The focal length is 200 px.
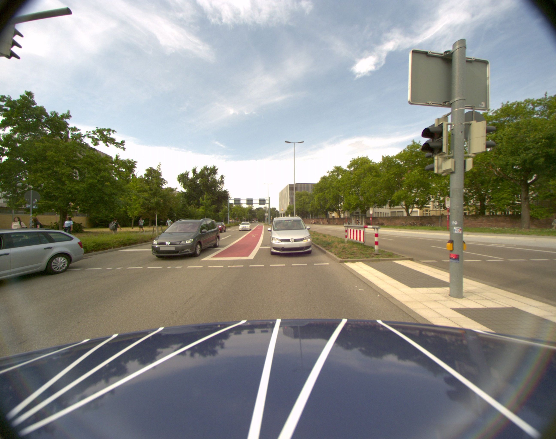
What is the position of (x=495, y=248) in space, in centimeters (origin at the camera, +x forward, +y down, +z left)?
(963, 134, -1067)

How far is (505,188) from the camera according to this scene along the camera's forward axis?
27940 mm

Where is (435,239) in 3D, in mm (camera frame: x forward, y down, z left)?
(15250, 1418, -12206)

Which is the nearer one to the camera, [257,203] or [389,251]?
[389,251]

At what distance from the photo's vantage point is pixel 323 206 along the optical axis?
2457 inches

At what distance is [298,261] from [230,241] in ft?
30.5

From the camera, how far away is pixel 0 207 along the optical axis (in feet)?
70.2

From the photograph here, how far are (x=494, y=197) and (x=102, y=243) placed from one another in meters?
44.7

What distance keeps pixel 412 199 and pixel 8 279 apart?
4368 centimetres

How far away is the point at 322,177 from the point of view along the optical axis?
6546 cm

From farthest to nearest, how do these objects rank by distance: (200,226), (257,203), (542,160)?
(257,203) → (542,160) → (200,226)

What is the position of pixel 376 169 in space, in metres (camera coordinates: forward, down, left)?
(47.48, -12.57, -23.68)

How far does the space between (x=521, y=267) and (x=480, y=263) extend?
2.94 ft

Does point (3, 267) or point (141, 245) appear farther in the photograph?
point (141, 245)

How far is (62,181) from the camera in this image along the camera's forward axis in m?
16.7

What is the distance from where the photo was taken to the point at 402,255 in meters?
8.26

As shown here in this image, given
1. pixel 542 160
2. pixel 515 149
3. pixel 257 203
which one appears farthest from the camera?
pixel 257 203

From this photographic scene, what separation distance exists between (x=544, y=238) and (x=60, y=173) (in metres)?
35.5

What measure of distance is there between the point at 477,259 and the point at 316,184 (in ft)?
179

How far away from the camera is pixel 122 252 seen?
11057mm

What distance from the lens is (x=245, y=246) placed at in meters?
12.7

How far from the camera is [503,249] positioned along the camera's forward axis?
371 inches
